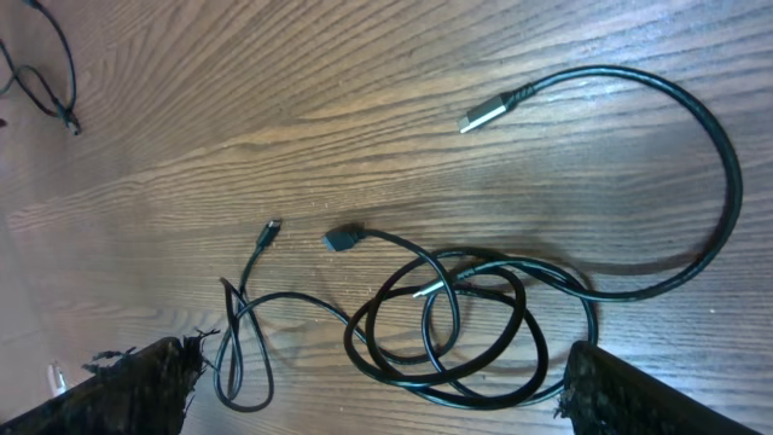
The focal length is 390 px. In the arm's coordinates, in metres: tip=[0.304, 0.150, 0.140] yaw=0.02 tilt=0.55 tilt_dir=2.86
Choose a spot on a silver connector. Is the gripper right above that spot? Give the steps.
Silver connector: pixel (492, 109)
Spot straight below the gripper: (519, 216)
Error right in the picture ≈ -0.019 m
Error up in the picture ≈ 0.057 m
Picture right, in the arm's axes = (cos(yaw), sin(yaw)) = (cos(0.02), sin(0.02)) = (1.000, 0.020)
Picture up, in the arm's axes = (-sin(yaw), cos(yaw)) = (-0.020, 1.000)
Move = error right × picture right + error up × picture up = -0.019 × (1.000, 0.020) + 0.057 × (-0.020, 1.000) = (-0.020, 0.057) m
New position = tip + move = (0.304, 0.150) + (-0.020, 0.057) = (0.284, 0.207) m
Length of the move = √((-0.020)² + 0.057²) = 0.060 m
Lined up (within 0.02 m)? 0.060 ≥ 0.02, so no
